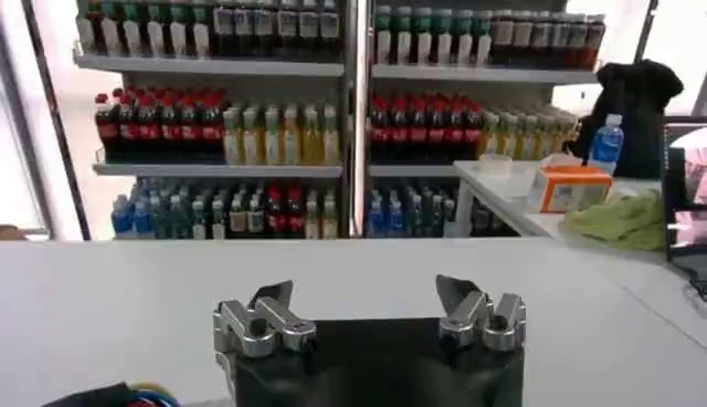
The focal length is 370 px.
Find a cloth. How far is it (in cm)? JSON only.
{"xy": [622, 220], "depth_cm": 67.9}
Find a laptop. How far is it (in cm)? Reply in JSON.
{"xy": [683, 160], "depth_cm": 62.6}
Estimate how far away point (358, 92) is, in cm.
113.8
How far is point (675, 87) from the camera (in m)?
1.204
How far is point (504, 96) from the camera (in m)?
1.678
